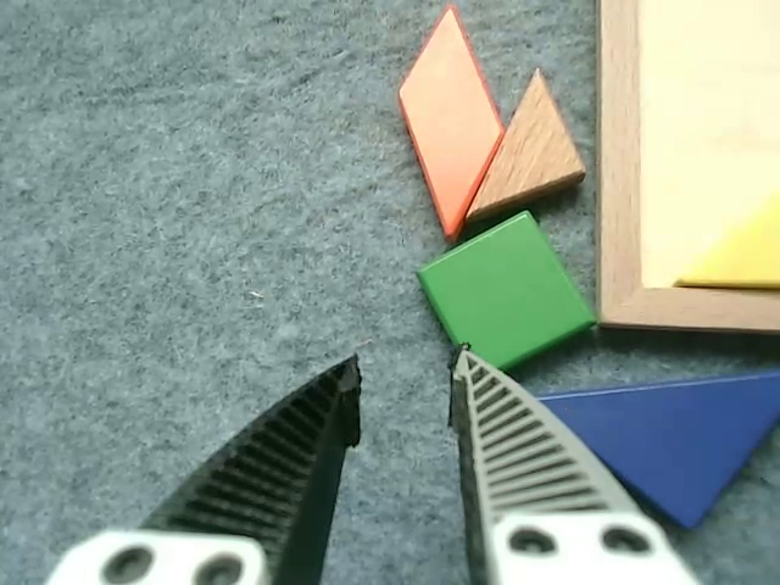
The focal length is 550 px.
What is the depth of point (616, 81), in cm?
15.7
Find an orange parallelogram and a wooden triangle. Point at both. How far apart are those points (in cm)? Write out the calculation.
Orange parallelogram: pixel (453, 122), depth ≈ 15.8 cm
Wooden triangle: pixel (538, 161), depth ≈ 15.1 cm
Offset in the image plane ≈ 2.6 cm
Depth offset = 15.8 - 15.1 = 0.7 cm
Straight-line distance = √(offset in the image plane² + depth offset²) = √(2.6² + 0.7²) = 2.7 cm
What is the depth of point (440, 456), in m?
0.15
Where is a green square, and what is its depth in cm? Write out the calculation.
Pixel: (502, 293)
Opposite edges: (446, 329), (562, 265)
Size in pixels = √((562 - 446)² + (329 - 265)²) = 132 px
Real size ≈ 3.4 cm
Depth = focal length · real size / size in pixels = 550 · 3.4 / 132 = 14.2 cm
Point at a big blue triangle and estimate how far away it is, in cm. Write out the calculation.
Pixel: (675, 439)
Opposite edges: (660, 384), (674, 519)
Size in pixels = √((674 - 660)² + (519 - 384)²) = 136 px
Real size ≈ 3.0 cm
Depth = focal length · real size / size in pixels = 550 · 3.0 / 136 = 12.1 cm
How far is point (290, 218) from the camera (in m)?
0.17
